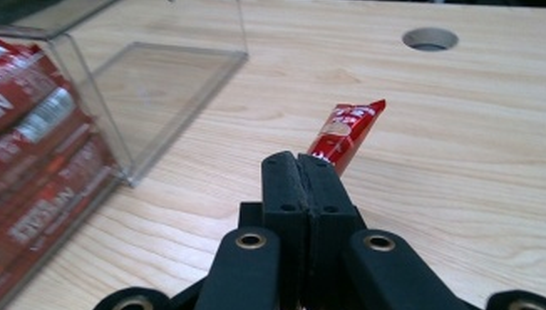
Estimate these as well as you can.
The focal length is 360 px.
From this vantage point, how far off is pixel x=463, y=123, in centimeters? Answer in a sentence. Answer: Pixel x=463, y=123 lies at roughly 26.5 centimeters from the camera.
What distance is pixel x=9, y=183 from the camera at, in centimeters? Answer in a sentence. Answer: Looking through the camera, pixel x=9, y=183 is about 17.8 centimeters away.
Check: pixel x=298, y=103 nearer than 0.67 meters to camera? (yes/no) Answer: Yes.
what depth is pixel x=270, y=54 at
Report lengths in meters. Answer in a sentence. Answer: Pixel x=270, y=54 appears at a camera distance of 0.372 meters.
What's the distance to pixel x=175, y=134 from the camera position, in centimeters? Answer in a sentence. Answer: The depth of pixel x=175, y=134 is 28.3 centimeters.
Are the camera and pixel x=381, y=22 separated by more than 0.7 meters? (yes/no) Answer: No.
